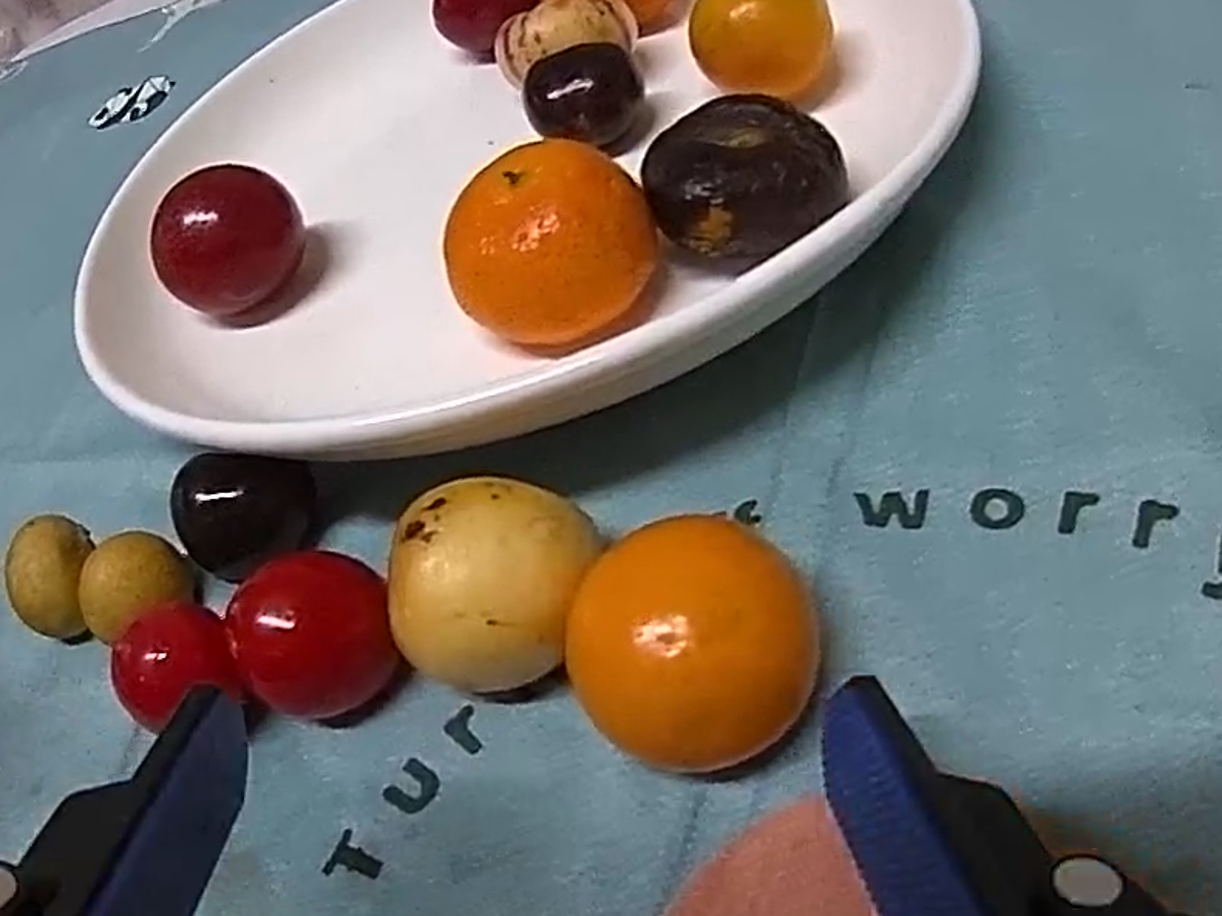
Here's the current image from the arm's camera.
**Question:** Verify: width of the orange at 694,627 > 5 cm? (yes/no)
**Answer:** No

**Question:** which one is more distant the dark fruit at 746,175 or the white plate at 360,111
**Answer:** The white plate, it's more distant.

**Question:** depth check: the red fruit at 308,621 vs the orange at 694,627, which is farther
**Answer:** The red fruit is the more distant one.

